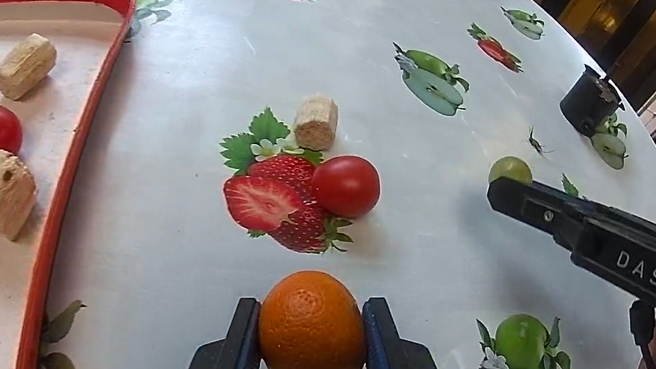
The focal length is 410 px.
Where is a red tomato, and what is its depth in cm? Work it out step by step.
Location: (343, 185)
Edges: (311, 186), (379, 186)
Size in the image = 379 - 311 = 68 px
Real size: about 3.4 cm
Depth = focal length * real size / size in the image = 410 * 3.4 / 68 = 20.5 cm
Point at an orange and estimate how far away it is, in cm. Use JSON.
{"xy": [310, 330], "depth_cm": 10.2}
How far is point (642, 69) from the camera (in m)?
1.167
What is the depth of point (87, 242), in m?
0.162
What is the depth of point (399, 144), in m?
0.263
